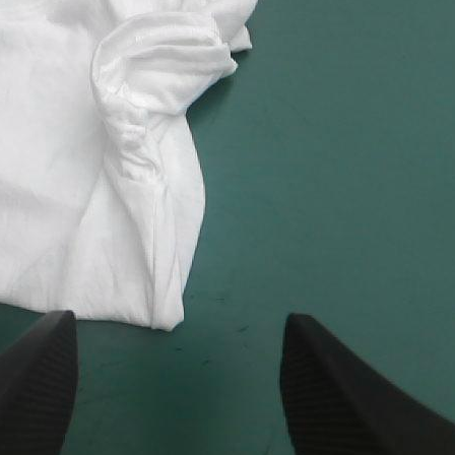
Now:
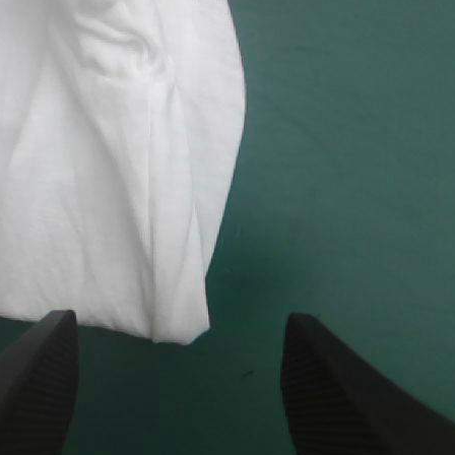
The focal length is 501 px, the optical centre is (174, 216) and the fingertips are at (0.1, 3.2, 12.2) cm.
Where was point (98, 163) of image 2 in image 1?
[126, 226]
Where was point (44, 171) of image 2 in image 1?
[95, 232]
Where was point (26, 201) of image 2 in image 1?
[83, 249]
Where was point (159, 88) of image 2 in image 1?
[160, 187]
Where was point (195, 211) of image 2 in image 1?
[177, 255]
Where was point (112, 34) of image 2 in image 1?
[138, 160]
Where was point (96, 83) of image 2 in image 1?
[128, 184]
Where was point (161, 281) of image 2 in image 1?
[158, 287]
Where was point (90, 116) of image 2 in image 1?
[124, 200]
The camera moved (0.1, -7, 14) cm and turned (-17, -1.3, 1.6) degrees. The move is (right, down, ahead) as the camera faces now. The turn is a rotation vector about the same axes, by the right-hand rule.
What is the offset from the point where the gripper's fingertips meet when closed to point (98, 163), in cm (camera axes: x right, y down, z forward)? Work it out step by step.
In image 1: (126, 226)
Lens distortion: small
Without the rotation = (126, 226) rotated by (17, 1.3, -1.6) degrees = (134, 75)
Disparity in y = 75 − 163 = -88 px
Pixels from centre = 75 − 216 = -141 px
Depth = (focal length × move down − pixels from centre × move ahead) / disparity = (501 × (-7) − (-141) × 14) / (-88) = (-3507 − (-1974)) / (-88) = -1533 / (-88) = 17.4 cm
Right of the camera = (x − centre x) × depth / focal length = (98 − 174) × 17.4 / 501 = -2.6 cm
Down from the camera = (y − centre y) × depth / focal length = (163 − 216) × 17.4 / 501 = -1.8 cm
Offset = (right, down, depth) − fingertips = (-2.6, -1.8, 17.4) − (0.1, 3.2, 12.2) = (-2.7, -5.0, 5.2) cm
Between the fingers? no
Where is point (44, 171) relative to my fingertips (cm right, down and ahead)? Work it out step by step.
In image 1: (95, 232)
Lens distortion: small
Without the rotation = (95, 232) rotated by (17, 1.3, -1.6) degrees = (103, 83)
Disparity in y = 83 − 171 = -88 px
Pixels from centre = 83 − 216 = -133 px
Depth = (focal length × move down − pixels from centre × move ahead) / disparity = (501 × (-7) − (-133) × 14) / (-88) = (-3507 − (-1862)) / (-88) = -1645 / (-88) = 18.7 cm
Right of the camera = (x − centre x) × depth / focal length = (44 − 174) × 18.7 / 501 = -4.9 cm
Down from the camera = (y − centre y) × depth / focal length = (171 − 216) × 18.7 / 501 = -1.7 cm
Offset = (right, down, depth) − fingertips = (-4.9, -1.7, 18.7) − (0.1, 3.2, 12.2) = (-5.0, -4.9, 6.5) cm
Between the fingers? no
